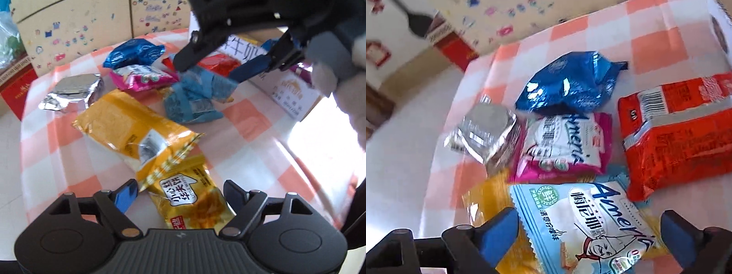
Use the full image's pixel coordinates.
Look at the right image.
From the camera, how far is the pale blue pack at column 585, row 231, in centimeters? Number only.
12.9
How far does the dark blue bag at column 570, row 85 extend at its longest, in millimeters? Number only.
83
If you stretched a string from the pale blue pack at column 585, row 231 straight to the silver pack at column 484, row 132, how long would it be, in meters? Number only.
0.193
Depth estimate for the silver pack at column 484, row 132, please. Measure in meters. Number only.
0.283
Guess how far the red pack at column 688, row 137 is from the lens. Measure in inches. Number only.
7.3
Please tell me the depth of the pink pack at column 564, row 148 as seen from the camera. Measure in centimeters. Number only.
22.3
